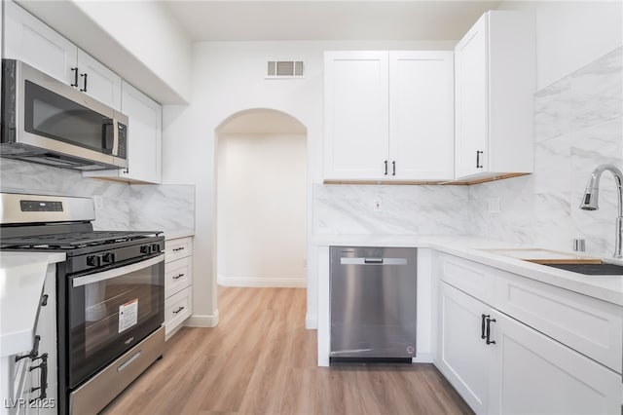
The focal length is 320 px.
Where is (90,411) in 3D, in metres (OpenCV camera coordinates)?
(-1.04, 0.96, 1.49)

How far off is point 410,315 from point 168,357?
1.77 metres

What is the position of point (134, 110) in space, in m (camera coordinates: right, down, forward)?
(-1.43, -0.78, 2.55)

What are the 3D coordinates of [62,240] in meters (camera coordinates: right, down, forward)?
(-1.25, 0.16, 1.58)

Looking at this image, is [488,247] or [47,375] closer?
[47,375]

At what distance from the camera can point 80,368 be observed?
1428 millimetres

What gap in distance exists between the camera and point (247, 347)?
8.22 feet

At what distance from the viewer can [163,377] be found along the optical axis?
6.66 feet

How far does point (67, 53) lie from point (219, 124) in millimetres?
1263

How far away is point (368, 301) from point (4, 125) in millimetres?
2180

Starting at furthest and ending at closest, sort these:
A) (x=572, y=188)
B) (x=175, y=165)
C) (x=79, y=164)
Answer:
(x=175, y=165) → (x=79, y=164) → (x=572, y=188)

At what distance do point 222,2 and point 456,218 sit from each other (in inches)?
103

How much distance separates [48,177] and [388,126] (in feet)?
7.82

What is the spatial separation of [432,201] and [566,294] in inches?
71.8

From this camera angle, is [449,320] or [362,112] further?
[362,112]

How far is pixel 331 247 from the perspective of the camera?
2.16 metres

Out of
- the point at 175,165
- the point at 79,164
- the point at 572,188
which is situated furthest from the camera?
the point at 175,165

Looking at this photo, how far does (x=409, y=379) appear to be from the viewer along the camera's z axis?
6.60 ft

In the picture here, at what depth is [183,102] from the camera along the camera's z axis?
115 inches

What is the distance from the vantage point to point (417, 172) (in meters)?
2.49

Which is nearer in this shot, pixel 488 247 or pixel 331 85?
pixel 488 247

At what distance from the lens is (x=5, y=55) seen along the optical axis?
4.84ft

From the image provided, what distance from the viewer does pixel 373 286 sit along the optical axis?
214 centimetres
